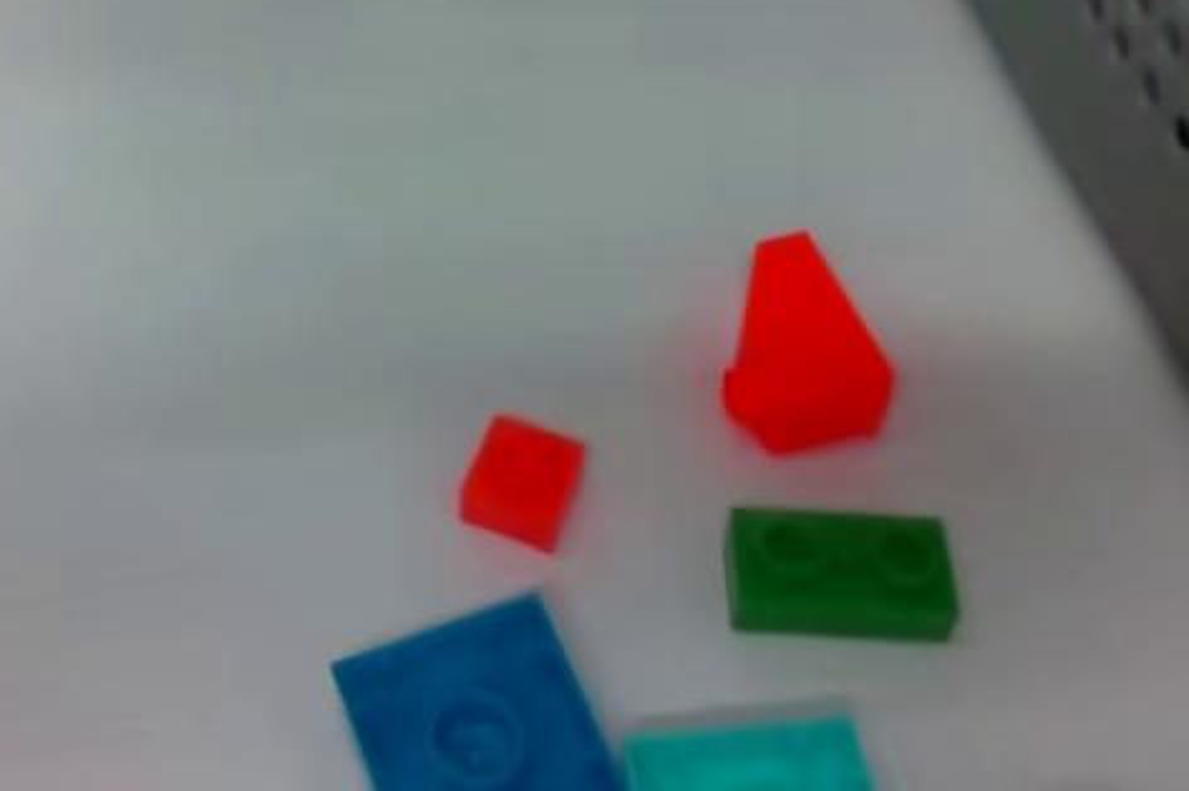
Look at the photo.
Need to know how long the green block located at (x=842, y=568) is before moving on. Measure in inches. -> 1.3 inches
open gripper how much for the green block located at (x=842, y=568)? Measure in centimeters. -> 1.8 centimeters
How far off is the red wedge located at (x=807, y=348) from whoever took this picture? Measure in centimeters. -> 24.0 centimeters
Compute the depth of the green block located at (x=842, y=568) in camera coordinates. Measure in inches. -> 8.8 inches
